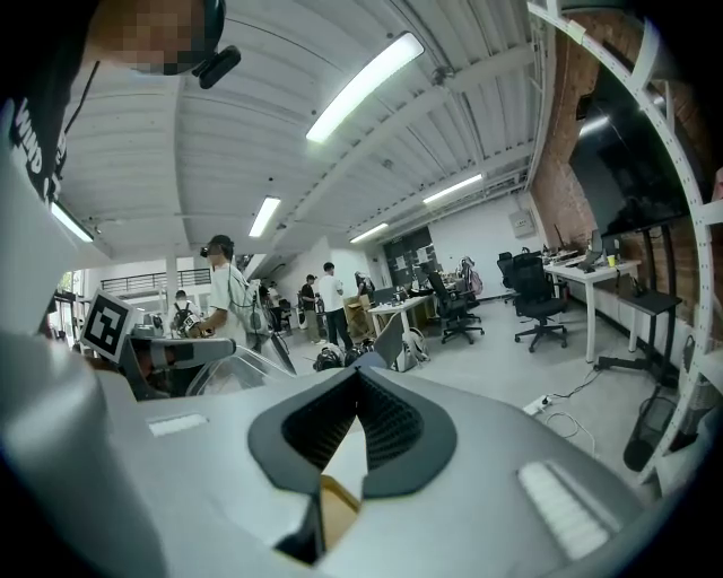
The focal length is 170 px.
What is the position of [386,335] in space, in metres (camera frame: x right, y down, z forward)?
(0.197, 0.361, 1.182)

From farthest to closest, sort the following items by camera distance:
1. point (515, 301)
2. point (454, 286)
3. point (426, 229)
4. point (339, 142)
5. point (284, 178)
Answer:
point (426, 229), point (454, 286), point (284, 178), point (339, 142), point (515, 301)

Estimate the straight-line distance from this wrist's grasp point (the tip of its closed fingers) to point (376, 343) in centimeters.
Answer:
111.2

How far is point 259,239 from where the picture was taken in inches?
143.85

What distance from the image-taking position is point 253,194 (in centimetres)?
214.2

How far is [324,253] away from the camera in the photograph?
419.0cm

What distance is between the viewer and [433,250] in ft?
13.781

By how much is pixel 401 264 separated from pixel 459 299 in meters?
2.401

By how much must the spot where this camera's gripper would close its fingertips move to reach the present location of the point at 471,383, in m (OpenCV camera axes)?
(0.989, 0.805, 1.110)

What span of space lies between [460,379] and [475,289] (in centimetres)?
179.8

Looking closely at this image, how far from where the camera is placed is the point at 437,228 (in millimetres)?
4161

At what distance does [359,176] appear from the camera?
240.5 centimetres

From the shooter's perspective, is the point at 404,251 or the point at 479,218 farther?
the point at 404,251

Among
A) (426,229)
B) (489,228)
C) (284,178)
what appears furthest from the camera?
(426,229)

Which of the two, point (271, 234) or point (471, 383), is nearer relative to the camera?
point (471, 383)

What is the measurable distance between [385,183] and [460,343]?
279.6cm

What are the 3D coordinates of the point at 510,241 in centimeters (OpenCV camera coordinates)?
(345.7, -101.8, 310.8)

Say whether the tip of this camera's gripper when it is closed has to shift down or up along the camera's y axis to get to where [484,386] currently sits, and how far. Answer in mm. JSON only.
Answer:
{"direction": "down", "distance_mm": 787}

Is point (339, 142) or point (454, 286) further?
point (454, 286)

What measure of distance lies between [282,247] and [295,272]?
93.2 centimetres

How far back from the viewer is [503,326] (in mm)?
2011

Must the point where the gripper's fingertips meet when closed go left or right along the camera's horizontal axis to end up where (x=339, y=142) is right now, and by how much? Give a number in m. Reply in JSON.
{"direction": "left", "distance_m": 0.227}

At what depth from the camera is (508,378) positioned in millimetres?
1049

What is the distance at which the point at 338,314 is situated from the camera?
9.290 ft

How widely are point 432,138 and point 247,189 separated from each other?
2621 mm

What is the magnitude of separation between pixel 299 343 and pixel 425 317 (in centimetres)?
295.7

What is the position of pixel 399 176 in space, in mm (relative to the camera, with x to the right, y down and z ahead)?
(674, -1832, 2557)
